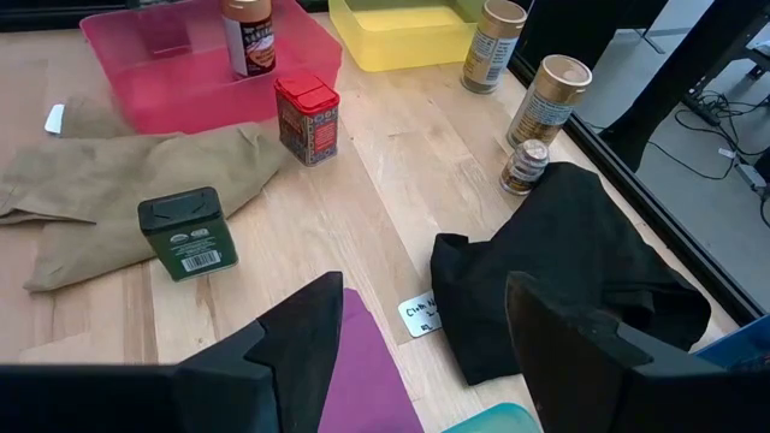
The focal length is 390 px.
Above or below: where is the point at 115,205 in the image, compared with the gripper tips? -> above
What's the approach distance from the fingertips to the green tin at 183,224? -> 17.9 centimeters
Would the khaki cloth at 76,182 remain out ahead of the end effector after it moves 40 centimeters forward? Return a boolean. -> false
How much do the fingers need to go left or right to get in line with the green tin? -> 16.6 centimeters left
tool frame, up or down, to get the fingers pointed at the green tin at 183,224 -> down
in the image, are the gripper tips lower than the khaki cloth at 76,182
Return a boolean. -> true
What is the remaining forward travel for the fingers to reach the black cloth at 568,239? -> 26.1 centimeters
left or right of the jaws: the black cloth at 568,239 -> right
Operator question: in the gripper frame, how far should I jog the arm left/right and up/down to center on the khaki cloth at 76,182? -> 31.2 centimeters left, 4.3 centimeters down
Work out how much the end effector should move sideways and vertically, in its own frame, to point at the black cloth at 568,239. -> 16.9 centimeters right, 10.1 centimeters down
